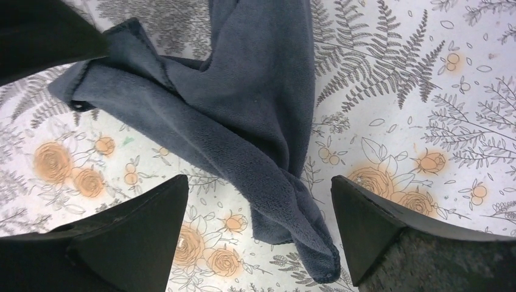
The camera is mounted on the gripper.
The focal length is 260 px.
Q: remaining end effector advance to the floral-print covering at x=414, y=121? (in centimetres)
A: Roughly 7 cm.
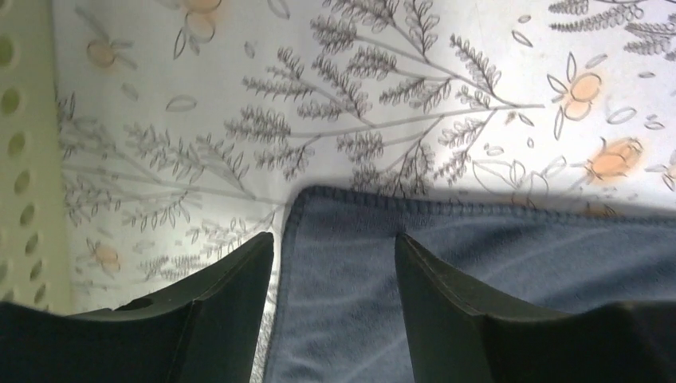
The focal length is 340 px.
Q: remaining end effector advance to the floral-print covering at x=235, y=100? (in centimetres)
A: Roughly 3 cm.
